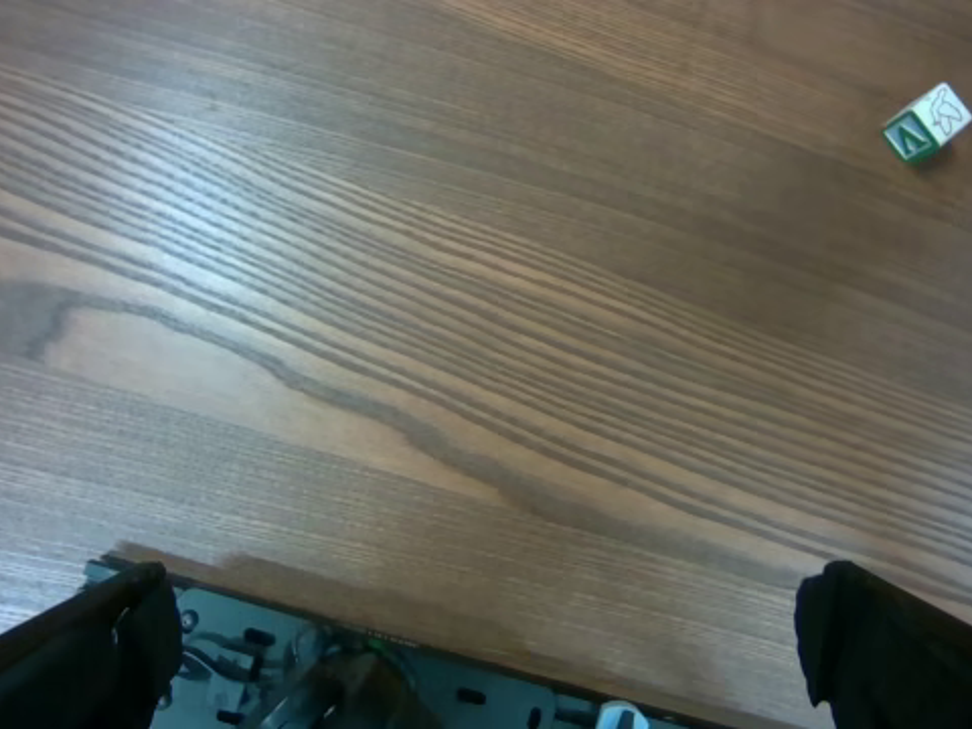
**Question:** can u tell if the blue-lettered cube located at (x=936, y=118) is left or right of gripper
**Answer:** Right.

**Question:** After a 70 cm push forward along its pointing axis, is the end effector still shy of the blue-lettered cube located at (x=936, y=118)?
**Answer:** No.

